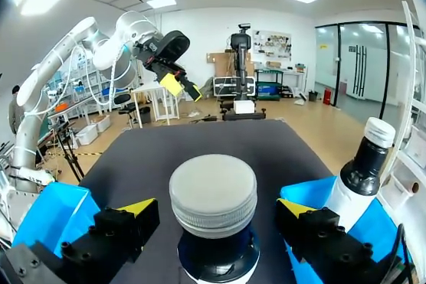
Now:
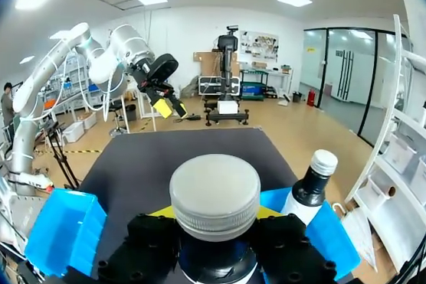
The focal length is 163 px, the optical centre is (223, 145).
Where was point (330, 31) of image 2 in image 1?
[341, 27]
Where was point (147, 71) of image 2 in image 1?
[154, 49]
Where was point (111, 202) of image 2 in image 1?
[110, 198]
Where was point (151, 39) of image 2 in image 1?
hidden
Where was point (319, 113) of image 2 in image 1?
[335, 112]
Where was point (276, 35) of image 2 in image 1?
[289, 33]
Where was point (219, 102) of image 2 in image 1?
[235, 102]
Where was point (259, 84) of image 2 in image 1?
[274, 84]
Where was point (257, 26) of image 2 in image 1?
[269, 25]
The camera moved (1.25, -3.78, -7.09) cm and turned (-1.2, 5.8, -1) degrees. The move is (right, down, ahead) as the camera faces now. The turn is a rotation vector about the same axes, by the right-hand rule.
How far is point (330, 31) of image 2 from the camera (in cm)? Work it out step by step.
In image 1: (341, 27)
Lens distortion: too large to triangulate
Depth by eye ≈ 258.3 cm
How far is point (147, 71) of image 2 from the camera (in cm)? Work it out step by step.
In image 1: (154, 49)
Lens distortion: too large to triangulate
Depth by eye ≈ 34.0 cm
